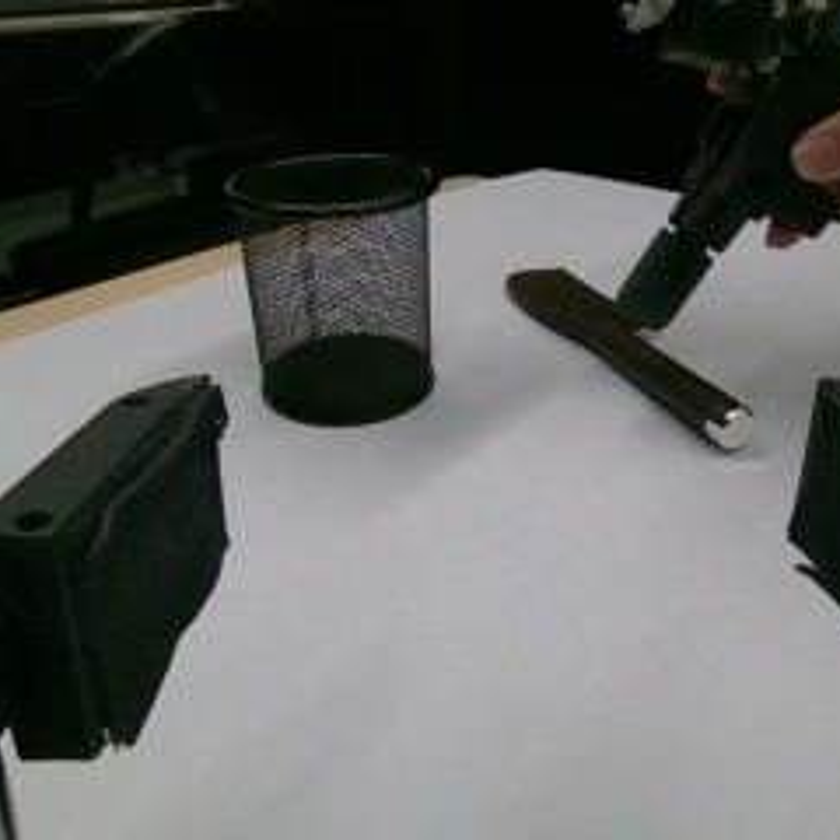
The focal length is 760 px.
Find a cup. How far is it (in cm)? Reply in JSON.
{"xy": [330, 208], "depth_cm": 28.4}
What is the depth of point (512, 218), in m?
0.60
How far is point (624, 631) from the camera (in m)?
0.24
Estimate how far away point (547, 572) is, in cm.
26.1
